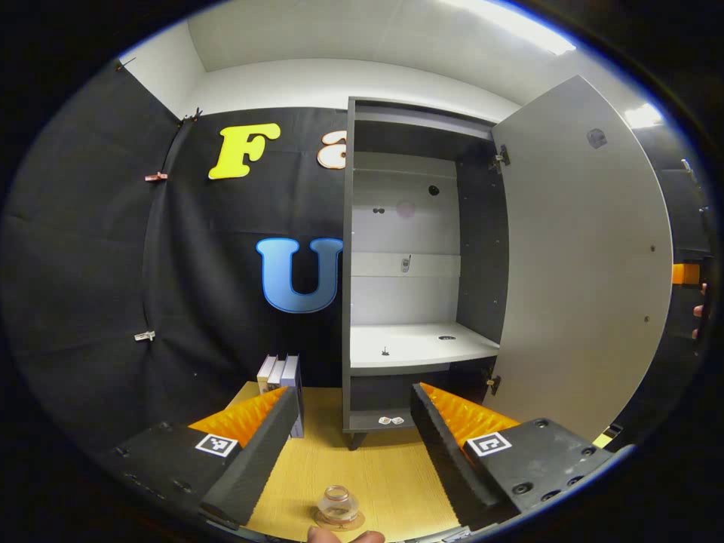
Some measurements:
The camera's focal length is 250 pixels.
- Is the gap between the camera and the surface at <466, 415> smaller than 2 inches? Return JSON.
- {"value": false}
- For this photo, is the surface at <397, 246> or the surface at <528, 194> closer to the camera? Return JSON.
- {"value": "surface at <528, 194>"}
- How far is the surface at <359, 182> from where the picture was taken, in inches? Return JSON.
- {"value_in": 27.1}
- Please tell me the depth of the surface at <346, 375> as seen from the camera. [inches] Return JSON.
- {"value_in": 16.6}
